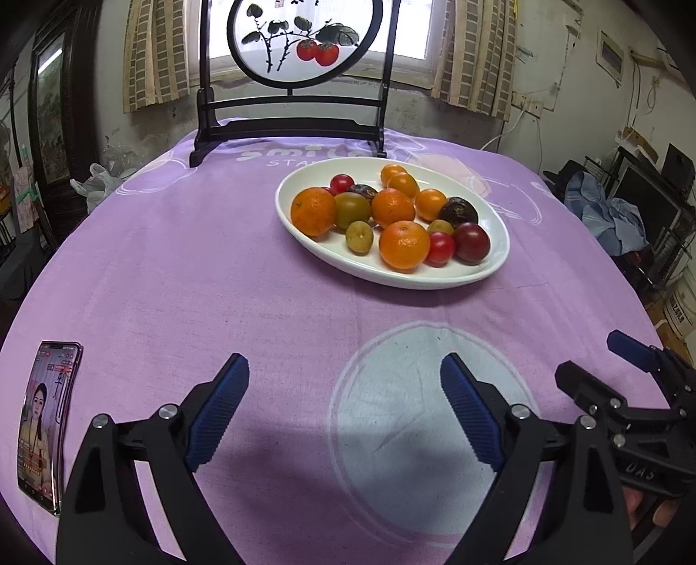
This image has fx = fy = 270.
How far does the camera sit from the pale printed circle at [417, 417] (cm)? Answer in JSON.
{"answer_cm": 14.9}
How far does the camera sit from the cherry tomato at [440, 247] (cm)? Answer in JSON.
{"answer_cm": 22.4}
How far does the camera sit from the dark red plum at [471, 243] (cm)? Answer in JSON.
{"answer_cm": 22.5}
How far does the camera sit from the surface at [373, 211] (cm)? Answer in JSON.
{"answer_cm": 25.1}
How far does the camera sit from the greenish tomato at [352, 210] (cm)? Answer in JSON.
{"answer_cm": 24.1}
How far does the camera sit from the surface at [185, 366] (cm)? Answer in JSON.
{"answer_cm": 15.6}
